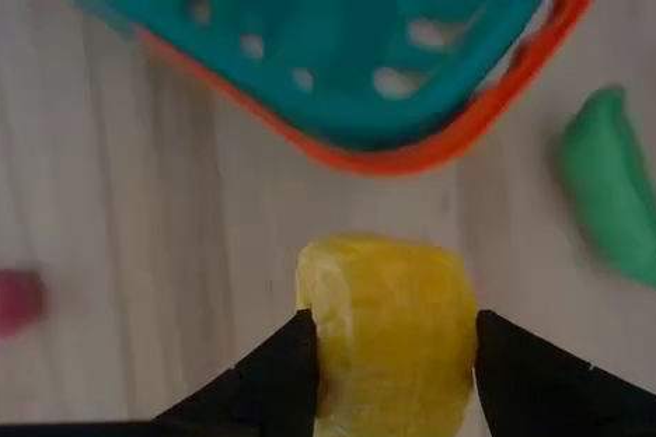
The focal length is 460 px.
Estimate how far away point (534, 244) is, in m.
0.223
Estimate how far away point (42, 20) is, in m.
0.199
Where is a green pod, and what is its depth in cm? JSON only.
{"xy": [637, 243], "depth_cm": 20.0}
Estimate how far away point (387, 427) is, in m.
0.099
